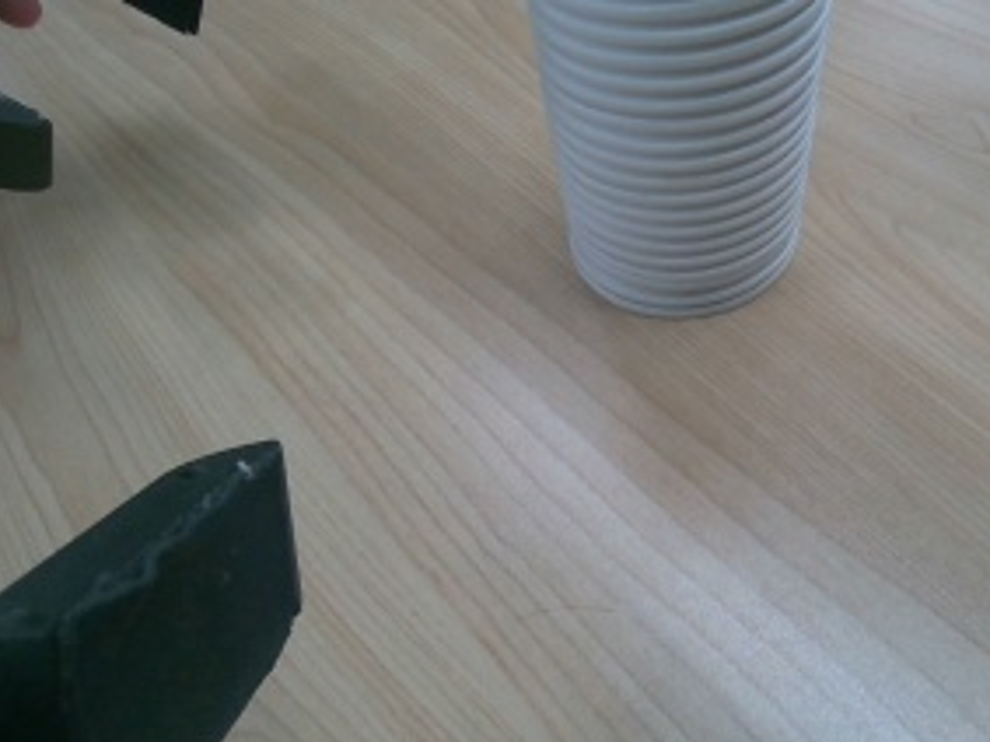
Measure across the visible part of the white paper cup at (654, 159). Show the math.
True size ≈ 6.6 cm
Endpoints: (557, 159), (806, 159)
Size in the image = 806 − 557 = 249 px
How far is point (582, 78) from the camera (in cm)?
17.4
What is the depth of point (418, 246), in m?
0.260
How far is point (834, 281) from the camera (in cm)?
23.1
